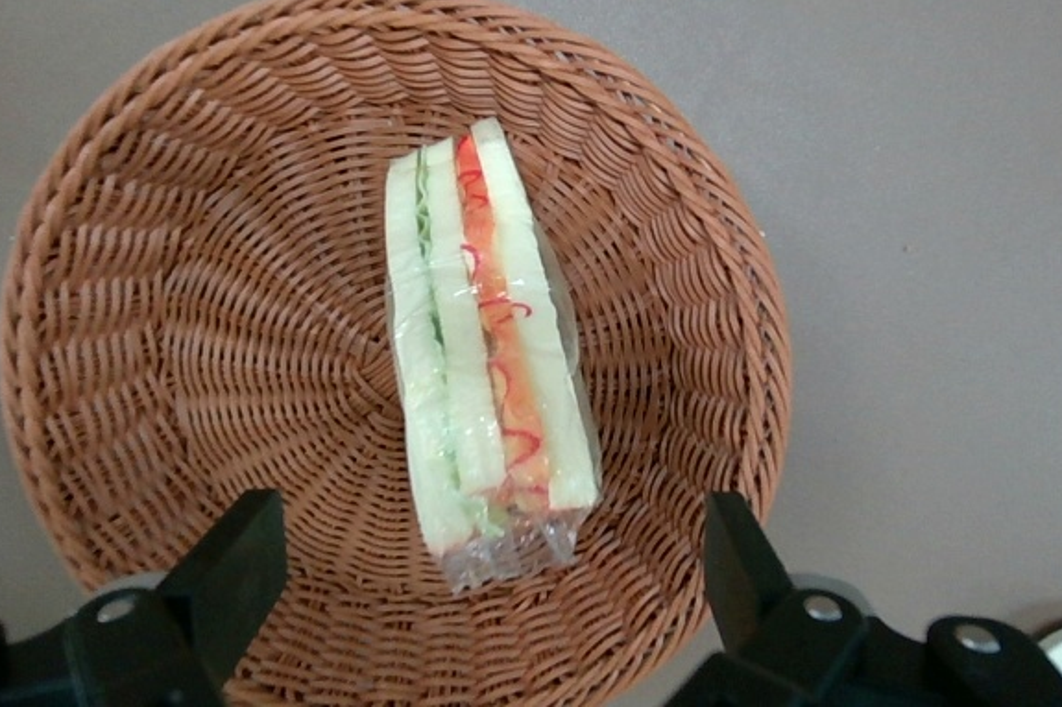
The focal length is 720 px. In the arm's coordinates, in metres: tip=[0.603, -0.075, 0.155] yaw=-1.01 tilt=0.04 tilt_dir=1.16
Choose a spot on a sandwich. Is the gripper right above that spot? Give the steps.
Sandwich: pixel (484, 347)
Spot straight below the gripper: (508, 463)
Gap right in the image: about -0.009 m
Gap up in the image: about 0.026 m
Image right, in the arm's axes = (cos(yaw), sin(yaw)) = (cos(-1.01), sin(-1.01)) = (0.532, -0.847)
Image up, in the arm's axes = (-sin(yaw), cos(yaw)) = (0.847, 0.532)
Move = gap right * image right + gap up * image up = -0.009 * (0.532, -0.847) + 0.026 * (0.847, 0.532) = (0.017, 0.021) m
Target = tip + move = (0.603, -0.075) + (0.017, 0.021) = (0.620, -0.054) m
Length of the move = sqrt(0.017^2 + 0.021^2) = 0.027 m
Lined up (within 0.02 m)? 0.027 >= 0.02, so no
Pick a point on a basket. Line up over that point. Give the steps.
Basket: pixel (200, 301)
Spot straight below the gripper: (508, 463)
Gap right in the image: about -0.139 m
Gap up in the image: about 0.023 m
Image right, in the arm's axes = (cos(yaw), sin(yaw)) = (cos(-1.01), sin(-1.01)) = (0.532, -0.847)
Image up, in the arm's axes = (-sin(yaw), cos(yaw)) = (0.847, 0.532)
Move = gap right * image right + gap up * image up = -0.139 * (0.532, -0.847) + 0.023 * (0.847, 0.532) = (-0.054, 0.130) m
Target = tip + move = (0.603, -0.075) + (-0.054, 0.130) = (0.549, 0.055) m
Length of the move = sqrt((-0.054)^2 + 0.130^2) = 0.141 m
Lined up already (within 0.02 m)? 0.141 >= 0.02, so no
